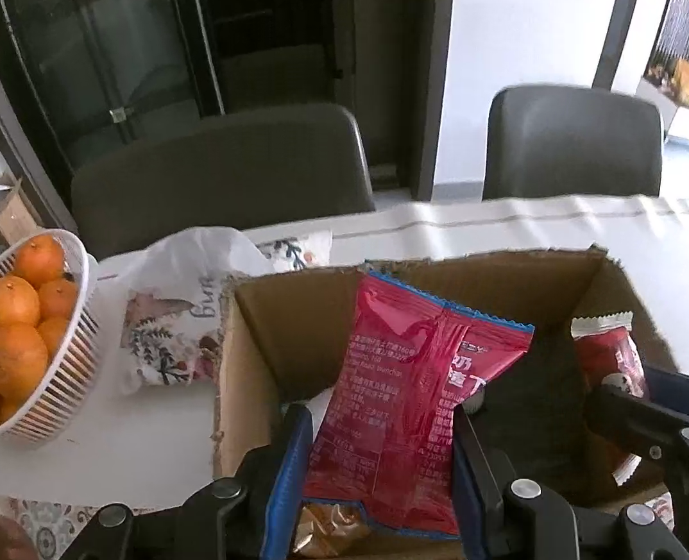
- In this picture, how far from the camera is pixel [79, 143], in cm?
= 119.7
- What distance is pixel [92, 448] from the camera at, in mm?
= 299
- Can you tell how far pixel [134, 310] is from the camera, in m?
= 0.335
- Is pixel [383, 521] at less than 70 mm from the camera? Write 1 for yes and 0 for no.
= 0
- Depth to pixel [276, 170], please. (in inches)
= 16.8
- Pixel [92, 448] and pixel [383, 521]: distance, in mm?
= 340
